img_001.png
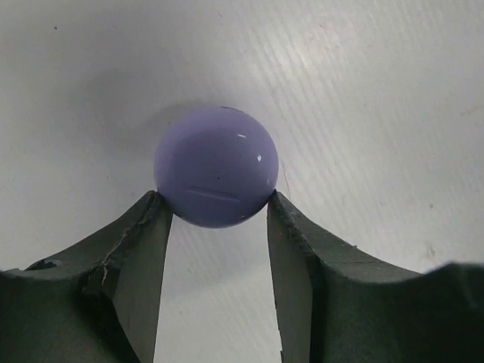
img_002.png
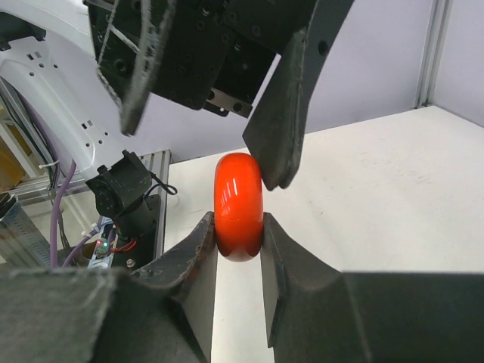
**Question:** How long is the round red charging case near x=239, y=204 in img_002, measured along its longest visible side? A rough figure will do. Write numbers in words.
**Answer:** four centimetres

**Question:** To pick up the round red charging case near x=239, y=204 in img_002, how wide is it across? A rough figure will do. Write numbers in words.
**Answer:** two centimetres

